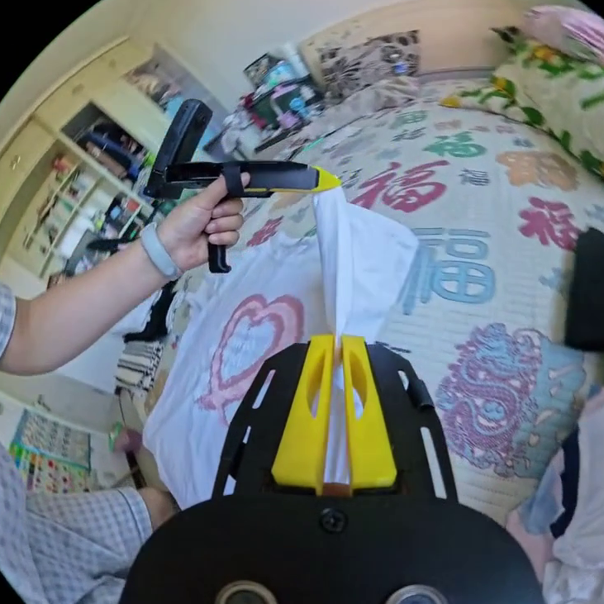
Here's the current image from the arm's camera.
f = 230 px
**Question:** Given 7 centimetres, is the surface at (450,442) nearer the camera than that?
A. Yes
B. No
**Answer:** B.

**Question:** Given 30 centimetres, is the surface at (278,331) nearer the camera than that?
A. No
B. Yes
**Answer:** A.

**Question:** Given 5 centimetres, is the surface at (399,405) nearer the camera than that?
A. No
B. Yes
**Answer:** A.

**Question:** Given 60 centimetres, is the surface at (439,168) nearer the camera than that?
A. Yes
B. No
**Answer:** A.

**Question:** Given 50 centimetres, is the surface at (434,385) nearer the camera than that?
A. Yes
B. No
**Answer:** A.

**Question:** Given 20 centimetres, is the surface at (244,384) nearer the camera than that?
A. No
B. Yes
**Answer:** A.

